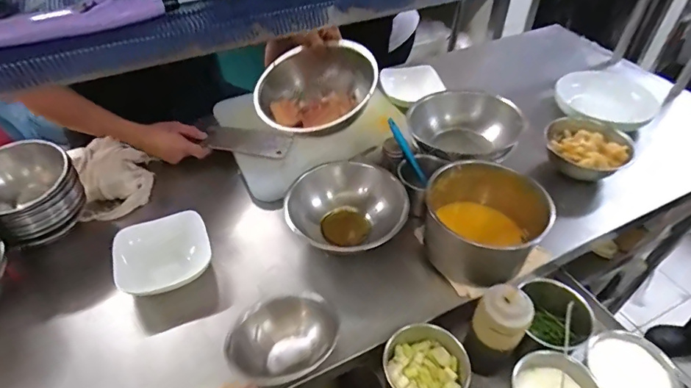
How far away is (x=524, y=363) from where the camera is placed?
2.028ft

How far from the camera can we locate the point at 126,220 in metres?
0.80

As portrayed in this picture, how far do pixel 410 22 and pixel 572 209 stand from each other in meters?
0.69

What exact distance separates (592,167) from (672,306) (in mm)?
1094

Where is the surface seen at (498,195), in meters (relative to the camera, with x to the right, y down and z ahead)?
(0.266, 0.002, 0.755)

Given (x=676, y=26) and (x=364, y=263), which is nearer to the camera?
(x=364, y=263)

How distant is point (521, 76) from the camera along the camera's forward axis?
1.21 m

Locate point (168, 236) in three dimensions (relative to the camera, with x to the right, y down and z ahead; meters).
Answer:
(-0.314, 0.075, 0.770)

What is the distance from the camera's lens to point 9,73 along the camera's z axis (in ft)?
1.33

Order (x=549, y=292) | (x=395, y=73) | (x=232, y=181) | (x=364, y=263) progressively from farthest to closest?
(x=395, y=73) > (x=232, y=181) > (x=364, y=263) > (x=549, y=292)

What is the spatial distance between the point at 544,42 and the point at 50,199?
131.9 cm

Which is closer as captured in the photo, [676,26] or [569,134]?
[569,134]

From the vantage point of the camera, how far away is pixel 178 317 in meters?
0.67

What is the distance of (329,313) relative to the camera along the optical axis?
616 millimetres

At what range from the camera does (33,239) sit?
701 millimetres

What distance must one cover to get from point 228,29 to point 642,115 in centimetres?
97.0

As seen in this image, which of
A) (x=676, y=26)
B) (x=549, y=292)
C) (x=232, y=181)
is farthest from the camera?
(x=676, y=26)

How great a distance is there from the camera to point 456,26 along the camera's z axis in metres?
1.94

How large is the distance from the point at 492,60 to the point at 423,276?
84.1 cm

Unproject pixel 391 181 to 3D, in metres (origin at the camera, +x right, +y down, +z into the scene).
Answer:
(0.078, -0.021, 0.732)

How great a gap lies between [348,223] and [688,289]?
1479 mm

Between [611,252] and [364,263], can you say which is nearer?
[364,263]

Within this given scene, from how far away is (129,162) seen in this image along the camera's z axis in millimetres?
856
